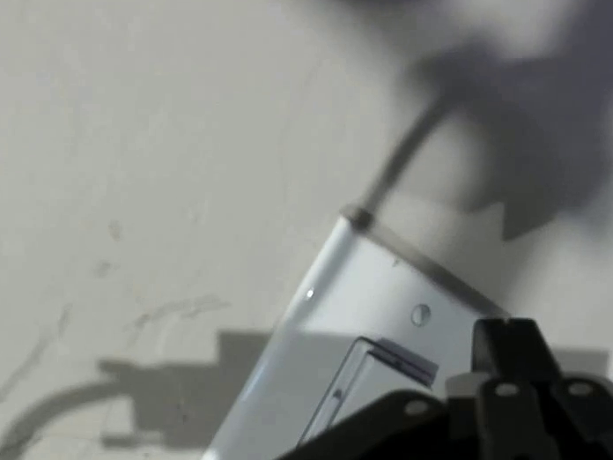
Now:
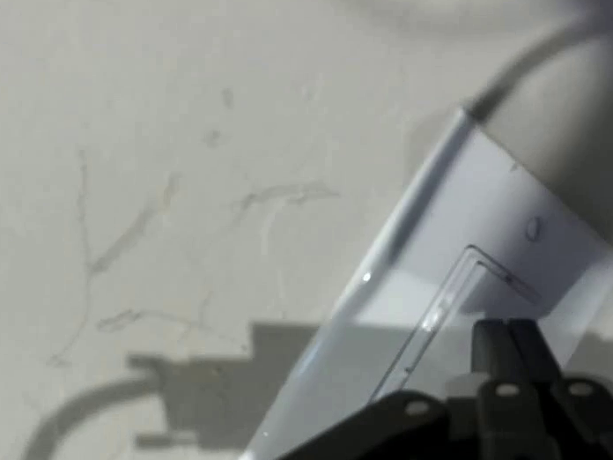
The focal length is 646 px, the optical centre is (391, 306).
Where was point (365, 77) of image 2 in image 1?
[248, 197]
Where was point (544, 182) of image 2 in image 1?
[426, 272]
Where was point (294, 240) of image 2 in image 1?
[190, 351]
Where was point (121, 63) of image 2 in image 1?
[6, 211]
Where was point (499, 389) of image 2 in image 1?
on the gripper
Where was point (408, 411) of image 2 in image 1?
on the gripper
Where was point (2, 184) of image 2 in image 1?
out of view
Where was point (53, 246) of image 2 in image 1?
out of view
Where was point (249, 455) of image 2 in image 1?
out of view
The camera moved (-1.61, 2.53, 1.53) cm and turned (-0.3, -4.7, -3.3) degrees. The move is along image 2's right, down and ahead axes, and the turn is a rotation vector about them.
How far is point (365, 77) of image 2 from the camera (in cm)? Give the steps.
Same point in image 1: (248, 197)
Lens distortion: small
Without the rotation = (248, 197) rotated by (0.3, 4.7, 3.3) degrees = (309, 189)
Shift in y = 189 - 77 = 112 px
Pixels from centre = 189 - 306 = -117 px
Depth = (focal length × move down - pixels from centre × move ahead) / shift = (646 × 2.53 - (-117) × 1.53) / 112 = (1634.38 - (-179.01)) / 112 = 1813.39 / 112 = 16.2 cm
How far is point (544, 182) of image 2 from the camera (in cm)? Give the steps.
Same point in image 1: (426, 272)
Lens distortion: small
Without the rotation = (426, 272) rotated by (0.3, 4.7, 3.3) degrees = (482, 272)
Shift in y = 272 - 182 = 90 px
Pixels from centre = 272 - 306 = -34 px
Depth = (focal length × move down - pixels from centre × move ahead) / shift = (646 × 2.53 - (-34) × 1.53) / 90 = (1634.38 - (-52.02)) / 90 = 1686.4 / 90 = 18.7 cm
